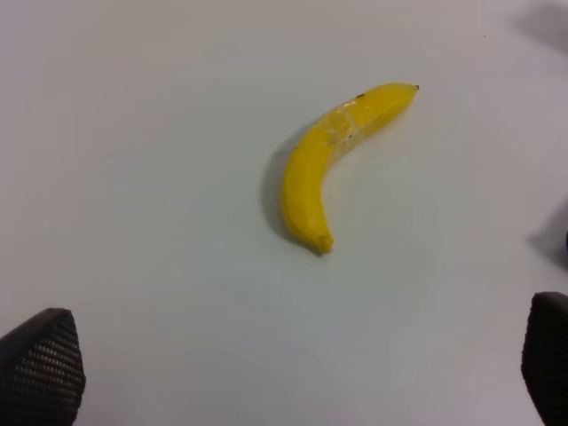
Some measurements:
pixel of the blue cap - not in view
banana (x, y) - x=324, y=163
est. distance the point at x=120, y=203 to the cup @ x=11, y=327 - no cup in view
